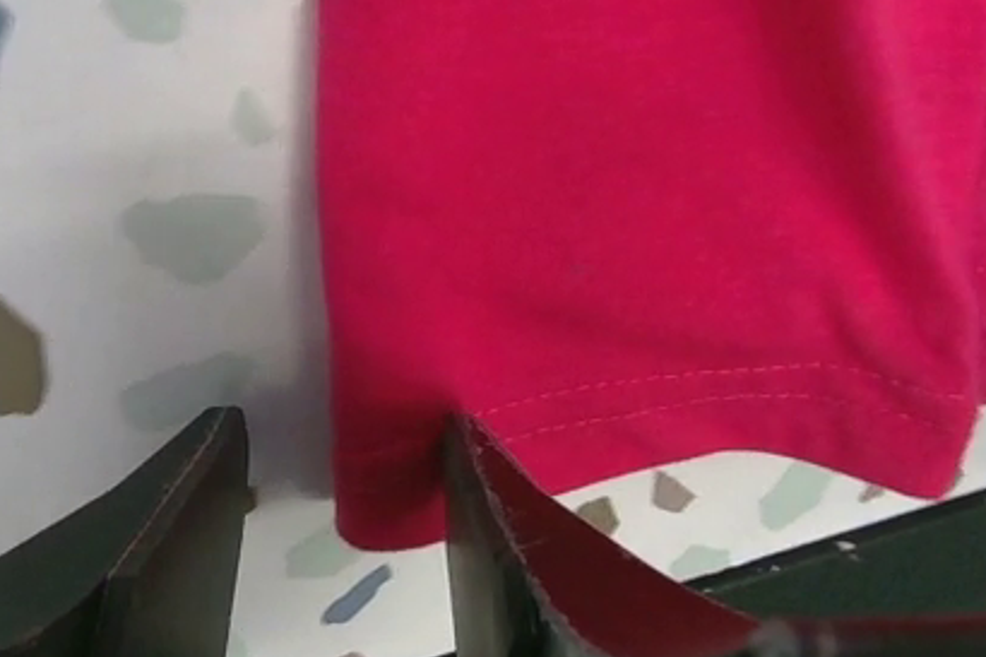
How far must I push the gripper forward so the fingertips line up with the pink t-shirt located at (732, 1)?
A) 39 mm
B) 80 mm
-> A
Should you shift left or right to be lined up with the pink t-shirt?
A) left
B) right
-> B
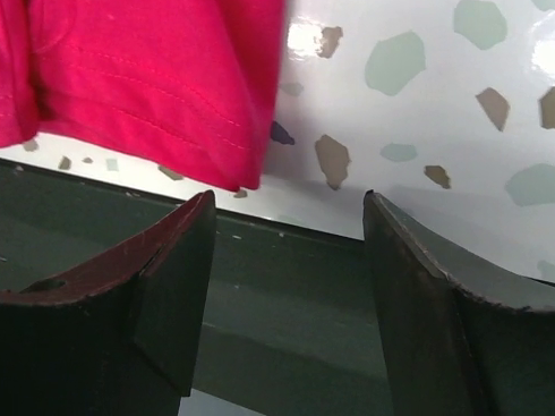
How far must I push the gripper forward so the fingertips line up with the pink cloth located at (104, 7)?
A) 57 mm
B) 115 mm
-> A
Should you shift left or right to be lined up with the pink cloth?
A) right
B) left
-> B
